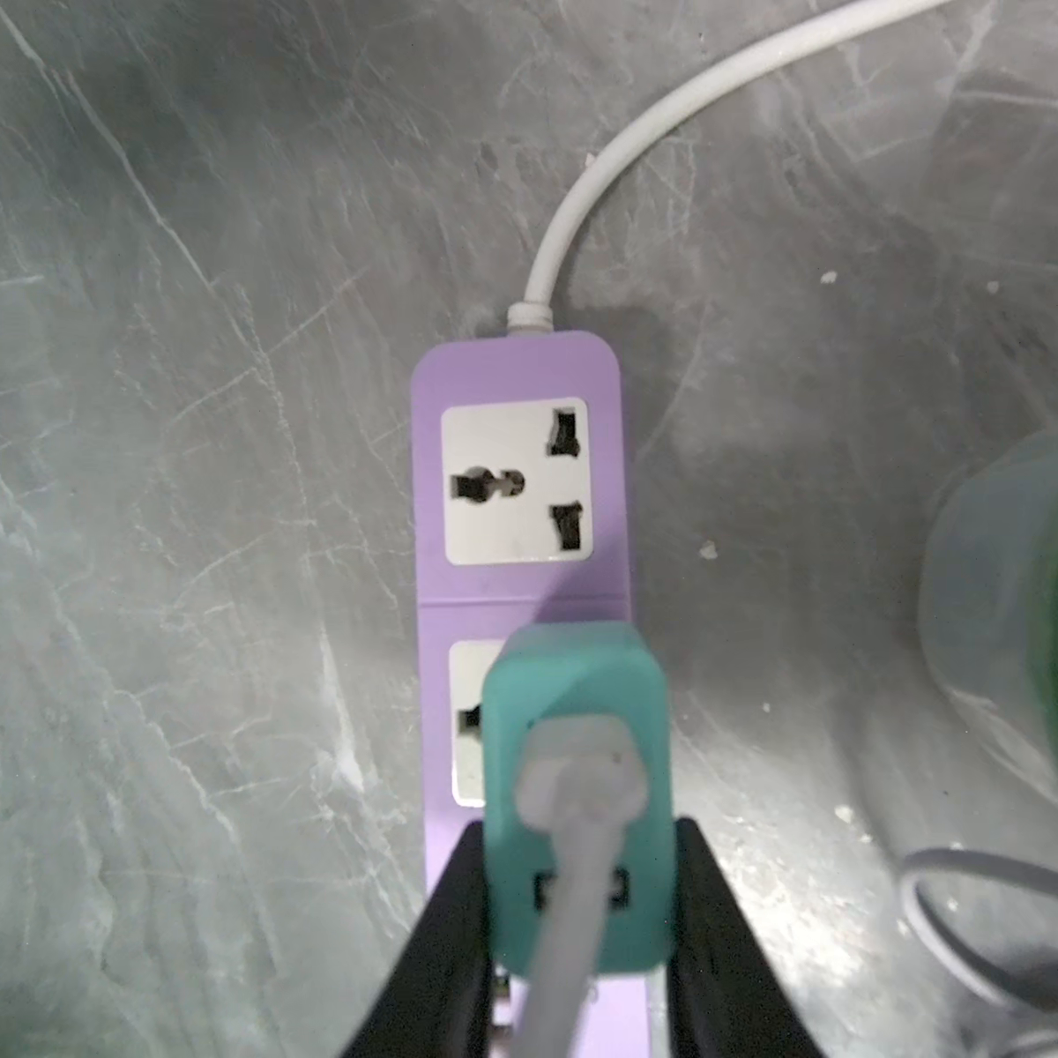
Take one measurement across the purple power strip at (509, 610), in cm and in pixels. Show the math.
Actual size ≈ 4.2 cm
Endpoints: (418, 613), (630, 607)
Size in pixels = √((630 − 418)² + (613 − 607)²) = 212 px
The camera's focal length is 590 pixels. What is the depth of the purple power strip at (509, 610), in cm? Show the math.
Distance = focal length × actual size ÷ size in pixels = 590 × 4.2 ÷ 212 = 11.7 cm
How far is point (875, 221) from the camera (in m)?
0.149
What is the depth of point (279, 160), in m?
0.171
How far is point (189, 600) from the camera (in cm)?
17.1
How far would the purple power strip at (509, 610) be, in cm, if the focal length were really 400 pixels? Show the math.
Distance = focal length × actual size ÷ size in pixels = 400 × 4.2 ÷ 212 = 7.9 cm
